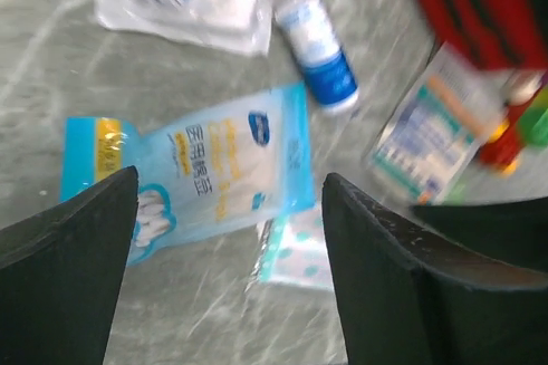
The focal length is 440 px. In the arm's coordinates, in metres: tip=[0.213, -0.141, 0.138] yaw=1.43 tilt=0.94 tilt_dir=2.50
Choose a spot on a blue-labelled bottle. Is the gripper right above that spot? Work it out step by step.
Blue-labelled bottle: pixel (304, 19)
Going straight down, the gripper lands at: (127, 143)
Offset right in the picture ≈ 0.108 m
Offset up in the picture ≈ 0.075 m
Picture right, in the arm's axes = (cos(yaw), sin(yaw)) = (cos(1.43), sin(1.43)) = (0.140, 0.990)
Picture up, in the arm's axes = (-sin(yaw), cos(yaw)) = (-0.990, 0.140)
Move = offset right × picture right + offset up × picture up = 0.108 × (0.140, 0.990) + 0.075 × (-0.990, 0.140) = (-0.059, 0.117) m
New position = tip + move = (0.213, -0.141) + (-0.059, 0.117) = (0.154, -0.024) m
Length of the move = √((-0.059)² + 0.117²) = 0.131 m
Lined up (within 0.02 m)? 0.131 ≥ 0.02, so no
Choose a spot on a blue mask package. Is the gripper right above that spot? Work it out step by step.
Blue mask package: pixel (227, 169)
Going straight down, the gripper lands at: (127, 143)
Offset right in the picture ≈ 0.065 m
Offset up in the picture ≈ -0.020 m
Picture right, in the arm's axes = (cos(yaw), sin(yaw)) = (cos(1.43), sin(1.43)) = (0.140, 0.990)
Picture up, in the arm's axes = (-sin(yaw), cos(yaw)) = (-0.990, 0.140)
Move = offset right × picture right + offset up × picture up = 0.065 × (0.140, 0.990) + (-0.020) × (-0.990, 0.140) = (0.029, 0.062) m
New position = tip + move = (0.213, -0.141) + (0.029, 0.062) = (0.242, -0.079) m
Length of the move = √(0.029² + 0.062²) = 0.068 m
Lined up (within 0.02 m)? 0.068 ≥ 0.02, so no
